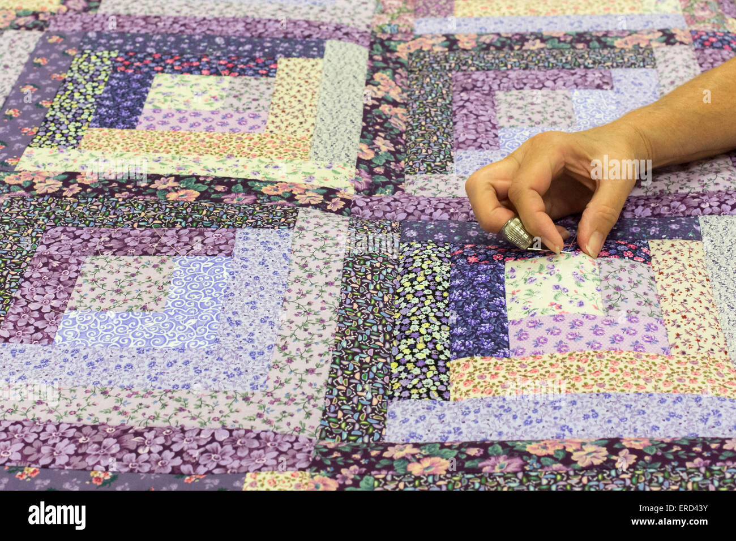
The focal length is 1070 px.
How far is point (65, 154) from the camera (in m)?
0.699
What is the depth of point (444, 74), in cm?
76.2
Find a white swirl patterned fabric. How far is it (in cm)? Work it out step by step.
Location: (164, 325)
Endpoints: (55, 343), (225, 288)
Apparent size = sqrt((225 - 55)^2 + (343 - 288)^2) = 179 px
Physical size: about 9.8 cm
Depth = focal length * physical size / apparent size = 1070 * 9.8 / 179 = 58.6 cm
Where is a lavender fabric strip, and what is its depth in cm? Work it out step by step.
Location: (210, 27)
Endpoints: (51, 21), (368, 34)
Apparent size = sqrt((368 - 51)^2 + (34 - 21)^2) = 317 px
Physical size: about 23.8 cm
Depth = focal length * physical size / apparent size = 1070 * 23.8 / 317 = 80.3 cm
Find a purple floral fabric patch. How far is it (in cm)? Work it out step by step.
Location: (586, 334)
Endpoints: (508, 334), (666, 334)
Apparent size = 666 - 508 = 158 px
Physical size: about 8.5 cm
Depth = focal length * physical size / apparent size = 1070 * 8.5 / 158 = 57.6 cm
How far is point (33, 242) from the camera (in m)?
0.637
